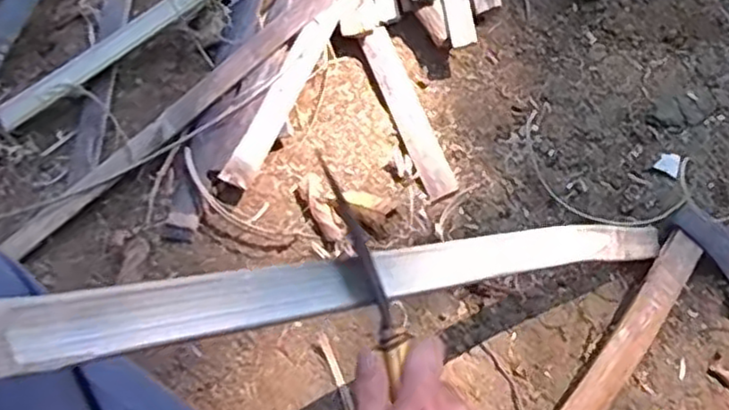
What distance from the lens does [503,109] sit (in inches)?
29.92

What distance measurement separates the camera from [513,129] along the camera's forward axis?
2.451 feet

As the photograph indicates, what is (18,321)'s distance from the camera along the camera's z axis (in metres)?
0.336

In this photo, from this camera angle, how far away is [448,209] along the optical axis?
72.6 cm

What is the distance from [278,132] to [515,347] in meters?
0.336

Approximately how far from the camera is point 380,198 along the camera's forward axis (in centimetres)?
74.2

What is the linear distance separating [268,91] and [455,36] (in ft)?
0.699

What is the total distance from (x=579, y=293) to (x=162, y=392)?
0.382 metres

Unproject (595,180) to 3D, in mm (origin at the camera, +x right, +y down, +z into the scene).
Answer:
(248, -25, 710)

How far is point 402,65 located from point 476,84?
89 mm

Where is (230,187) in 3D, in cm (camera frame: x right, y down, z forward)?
(-13.5, -2.1, 77.4)

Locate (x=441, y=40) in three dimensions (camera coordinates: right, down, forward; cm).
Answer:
(8.9, -18.7, 77.1)

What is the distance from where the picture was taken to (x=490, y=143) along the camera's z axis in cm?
74.8

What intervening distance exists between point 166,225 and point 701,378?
1.825 ft

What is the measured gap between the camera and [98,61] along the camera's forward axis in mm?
829

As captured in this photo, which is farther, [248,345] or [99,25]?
[99,25]

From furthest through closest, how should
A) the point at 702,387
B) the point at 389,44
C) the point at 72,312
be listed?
the point at 389,44, the point at 702,387, the point at 72,312

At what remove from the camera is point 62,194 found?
2.603 feet

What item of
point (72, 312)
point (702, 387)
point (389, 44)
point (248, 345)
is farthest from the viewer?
point (389, 44)

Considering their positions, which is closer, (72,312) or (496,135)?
(72,312)

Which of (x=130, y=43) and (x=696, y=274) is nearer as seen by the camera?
(x=696, y=274)

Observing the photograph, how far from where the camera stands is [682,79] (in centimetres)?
72.1

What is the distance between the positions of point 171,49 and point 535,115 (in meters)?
0.424
